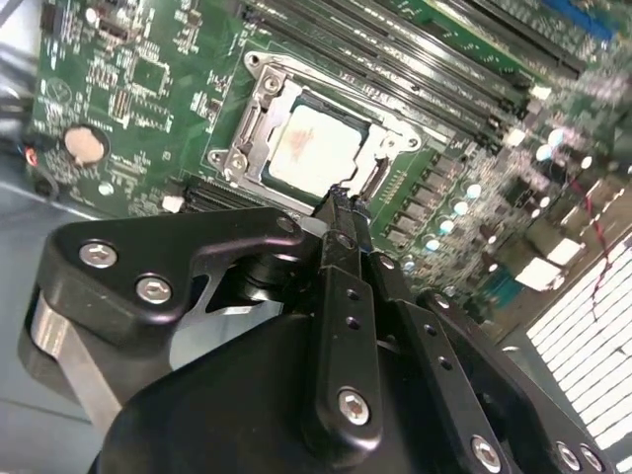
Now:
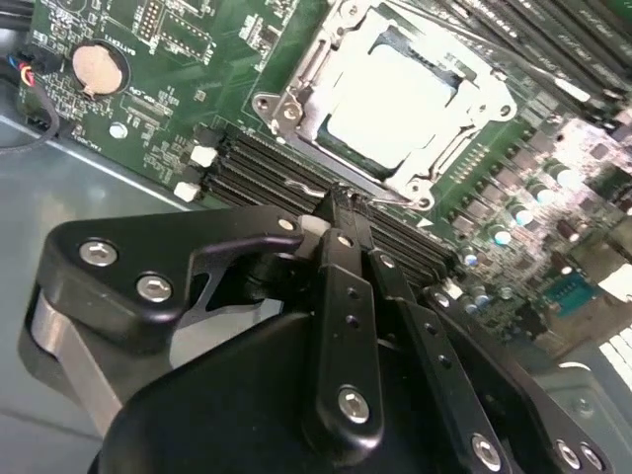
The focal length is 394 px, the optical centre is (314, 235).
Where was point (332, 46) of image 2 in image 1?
[262, 109]
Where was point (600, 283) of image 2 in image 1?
[517, 277]
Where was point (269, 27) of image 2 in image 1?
[212, 99]
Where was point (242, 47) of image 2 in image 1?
[194, 117]
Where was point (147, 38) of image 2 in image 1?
[120, 117]
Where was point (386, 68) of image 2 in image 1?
[306, 122]
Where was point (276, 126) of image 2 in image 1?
[230, 173]
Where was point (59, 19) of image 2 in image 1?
[53, 110]
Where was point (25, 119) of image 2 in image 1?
[32, 188]
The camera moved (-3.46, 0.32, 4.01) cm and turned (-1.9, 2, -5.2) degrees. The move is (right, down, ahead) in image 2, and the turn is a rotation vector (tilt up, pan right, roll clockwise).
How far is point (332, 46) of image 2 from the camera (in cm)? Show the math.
In image 1: (262, 109)
Lens distortion: small
With the camera's turn undone = (262, 109) rotated by (1.9, -2, 5.2) degrees = (260, 89)
Parallax in x = 260 - 332 = -72 px
Pixels from centre = 260 - 314 = -54 px
Depth = (focal length · move right - pixels from centre · move ahead) / parallax = (394 · (-3.46) - (-54) · 4.01) / (-72) = (-1363.24 - (-216.54)) / (-72) = -1146.7 / (-72) = 15.9 cm
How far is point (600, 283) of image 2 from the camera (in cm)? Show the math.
In image 1: (517, 277)
Lens distortion: small
With the camera's turn undone = (517, 277) rotated by (1.9, -2, 5.2) degrees = (495, 280)
Parallax in x = 495 - 600 = -105 px
Pixels from centre = 495 - 314 = 181 px
Depth = (focal length · move right - pixels from centre · move ahead) / parallax = (394 · (-3.46) - 181 · 4.01) / (-105) = (-1363.24 - 725.81) / (-105) = -2089.05 / (-105) = 19.9 cm
